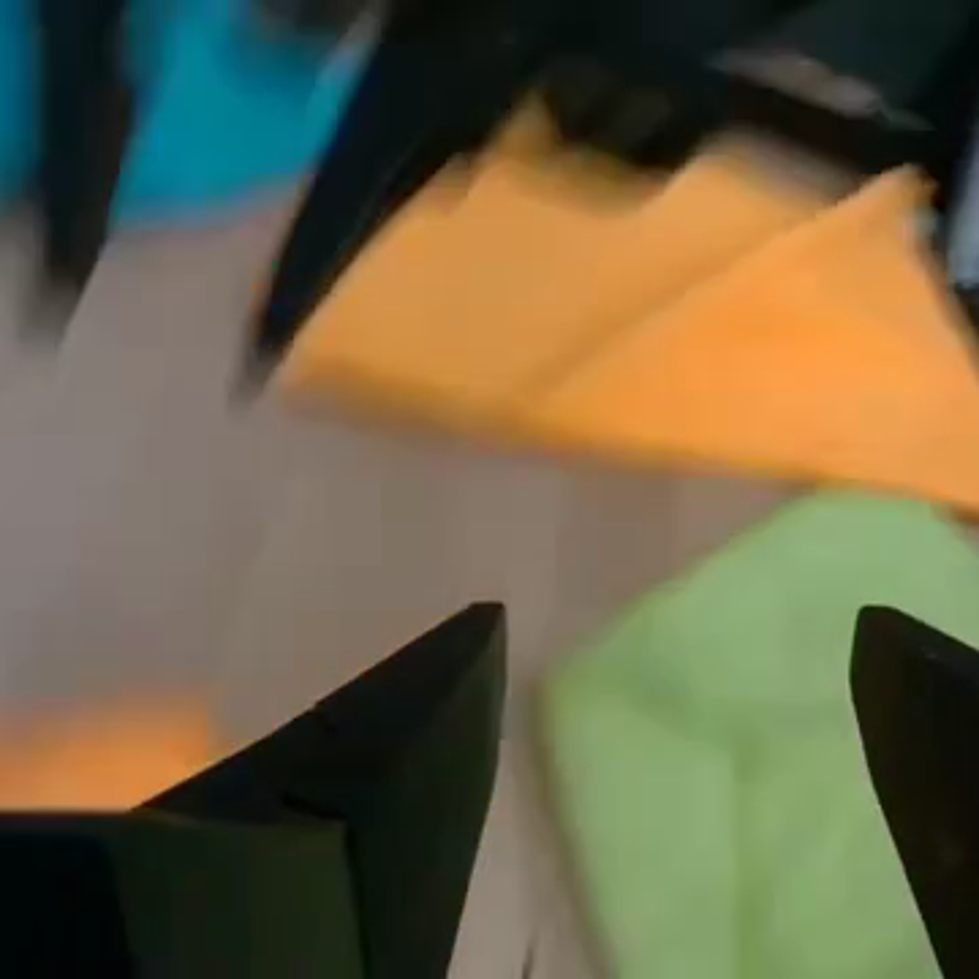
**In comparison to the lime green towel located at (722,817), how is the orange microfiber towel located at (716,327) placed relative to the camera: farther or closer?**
farther

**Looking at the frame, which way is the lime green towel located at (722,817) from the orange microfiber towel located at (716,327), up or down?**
down

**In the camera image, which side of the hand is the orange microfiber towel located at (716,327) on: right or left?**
right

